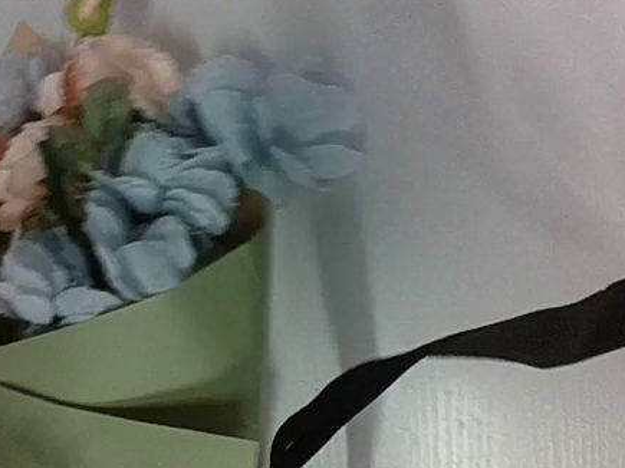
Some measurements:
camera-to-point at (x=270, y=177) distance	8 inches
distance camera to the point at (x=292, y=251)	9 inches
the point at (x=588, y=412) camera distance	8 inches
